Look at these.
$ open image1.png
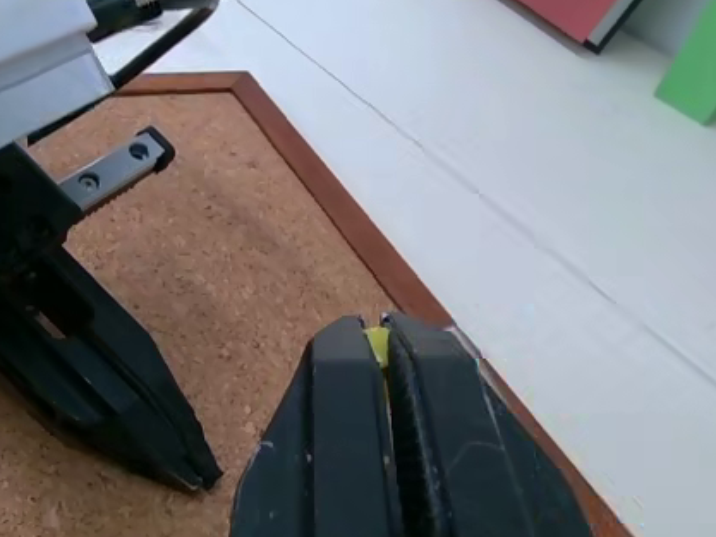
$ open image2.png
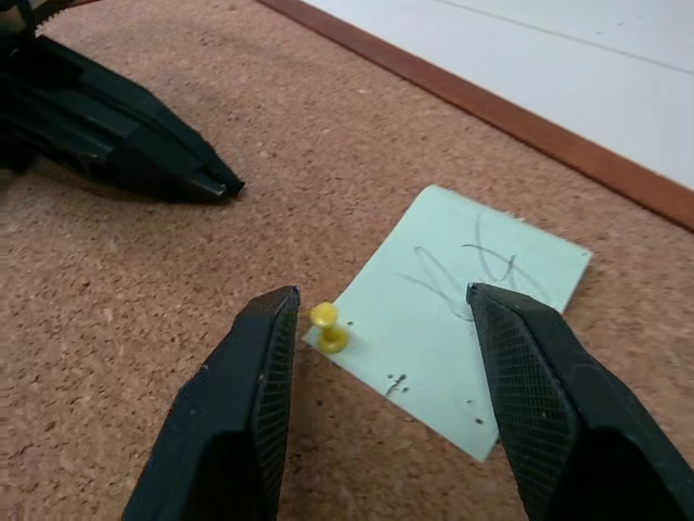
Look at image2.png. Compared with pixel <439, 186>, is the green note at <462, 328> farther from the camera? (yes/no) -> no
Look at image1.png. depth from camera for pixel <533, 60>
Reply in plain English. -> About 54.2 cm from the camera.
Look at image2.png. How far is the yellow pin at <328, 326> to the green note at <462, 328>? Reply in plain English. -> Around 3.6 cm.
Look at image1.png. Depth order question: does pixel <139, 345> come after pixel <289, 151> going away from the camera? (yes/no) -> no
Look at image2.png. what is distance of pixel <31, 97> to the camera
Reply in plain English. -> Its depth is about 12.2 cm.
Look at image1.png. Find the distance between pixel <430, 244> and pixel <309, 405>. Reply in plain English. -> Looks like 25.0 cm.
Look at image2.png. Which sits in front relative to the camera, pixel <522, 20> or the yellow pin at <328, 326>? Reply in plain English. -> Looks like the yellow pin at <328, 326>.
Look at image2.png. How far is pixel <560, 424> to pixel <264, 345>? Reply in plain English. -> I'd say 5.1 cm.
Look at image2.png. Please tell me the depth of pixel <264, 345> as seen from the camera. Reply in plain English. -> It's about 8.0 cm away.
